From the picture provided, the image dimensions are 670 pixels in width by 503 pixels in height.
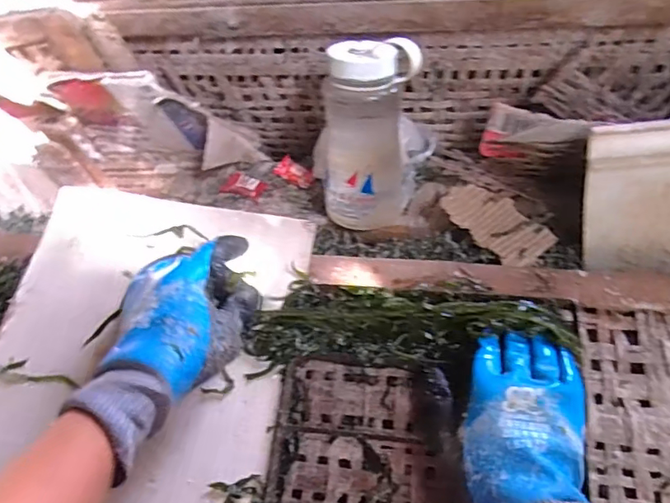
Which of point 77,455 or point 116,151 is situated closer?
point 77,455

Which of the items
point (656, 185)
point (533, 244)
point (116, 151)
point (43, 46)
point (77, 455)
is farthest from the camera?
point (116, 151)

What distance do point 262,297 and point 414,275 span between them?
13.5 cm

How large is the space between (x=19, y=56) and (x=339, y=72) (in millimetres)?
387

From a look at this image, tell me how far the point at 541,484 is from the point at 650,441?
131mm

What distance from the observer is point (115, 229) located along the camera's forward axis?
497mm

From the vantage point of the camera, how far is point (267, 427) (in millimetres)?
423

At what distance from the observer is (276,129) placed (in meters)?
0.721

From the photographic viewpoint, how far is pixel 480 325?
402 mm

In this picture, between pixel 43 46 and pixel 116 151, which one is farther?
pixel 116 151

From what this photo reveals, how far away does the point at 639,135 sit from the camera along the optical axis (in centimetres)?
43.5

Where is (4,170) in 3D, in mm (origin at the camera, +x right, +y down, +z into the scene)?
(-354, -87, 599)

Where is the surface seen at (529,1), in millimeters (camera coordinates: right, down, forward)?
(191, -245, 513)

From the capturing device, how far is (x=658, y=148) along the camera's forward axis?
1.437 feet

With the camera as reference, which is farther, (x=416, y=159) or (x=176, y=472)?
(x=416, y=159)

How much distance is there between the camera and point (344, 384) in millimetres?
449

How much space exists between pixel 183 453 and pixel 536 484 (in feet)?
0.842

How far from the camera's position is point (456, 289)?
450mm

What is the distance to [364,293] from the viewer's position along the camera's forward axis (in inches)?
17.82

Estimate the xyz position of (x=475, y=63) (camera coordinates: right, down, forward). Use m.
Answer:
(0.157, -0.210, 0.586)

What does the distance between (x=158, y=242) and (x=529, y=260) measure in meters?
0.346

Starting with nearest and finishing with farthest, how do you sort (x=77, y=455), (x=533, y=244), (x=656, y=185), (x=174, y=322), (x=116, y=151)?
(x=77, y=455) → (x=174, y=322) → (x=656, y=185) → (x=533, y=244) → (x=116, y=151)

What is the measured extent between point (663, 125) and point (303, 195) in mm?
393
